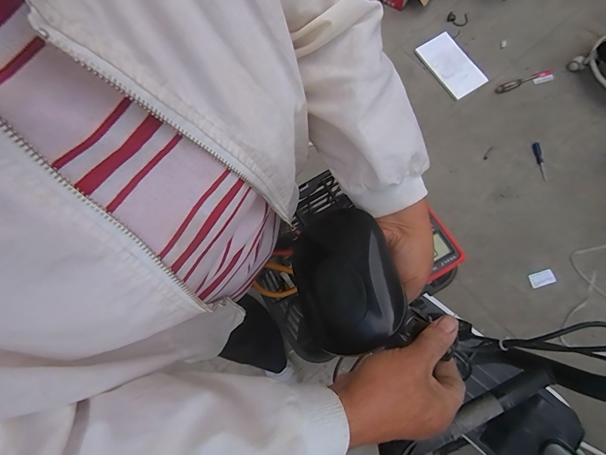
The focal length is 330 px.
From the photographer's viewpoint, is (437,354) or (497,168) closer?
(437,354)

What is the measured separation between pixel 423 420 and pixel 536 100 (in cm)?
173.6

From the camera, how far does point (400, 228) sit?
34.7cm

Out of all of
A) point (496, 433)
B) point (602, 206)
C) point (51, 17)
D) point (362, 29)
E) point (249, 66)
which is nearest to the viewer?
point (51, 17)

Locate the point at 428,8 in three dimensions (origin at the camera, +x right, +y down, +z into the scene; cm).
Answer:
(59.5, -104.2, 158.8)

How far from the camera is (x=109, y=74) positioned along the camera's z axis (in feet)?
0.462

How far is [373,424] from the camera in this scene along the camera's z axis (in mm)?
230

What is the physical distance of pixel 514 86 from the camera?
4.904ft

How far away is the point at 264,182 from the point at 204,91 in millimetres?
79

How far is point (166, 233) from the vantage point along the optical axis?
188 mm

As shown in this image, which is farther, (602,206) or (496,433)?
(602,206)

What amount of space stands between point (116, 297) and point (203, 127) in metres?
0.102

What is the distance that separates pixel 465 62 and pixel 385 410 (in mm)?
1704

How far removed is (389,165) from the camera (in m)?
0.302

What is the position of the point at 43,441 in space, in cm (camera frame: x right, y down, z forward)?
(-14.3, 11.8, 18.4)

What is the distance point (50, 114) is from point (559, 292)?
1.621 meters

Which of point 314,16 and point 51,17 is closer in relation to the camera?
point 51,17

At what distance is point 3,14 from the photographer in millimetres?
124

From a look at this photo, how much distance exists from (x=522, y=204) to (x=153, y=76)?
154.8cm

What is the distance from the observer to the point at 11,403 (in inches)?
6.31

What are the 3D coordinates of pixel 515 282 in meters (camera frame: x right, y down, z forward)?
(0.829, 0.214, 1.304)

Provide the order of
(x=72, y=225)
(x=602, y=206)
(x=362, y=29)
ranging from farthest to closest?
(x=602, y=206)
(x=362, y=29)
(x=72, y=225)

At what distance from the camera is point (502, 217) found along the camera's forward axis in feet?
4.491
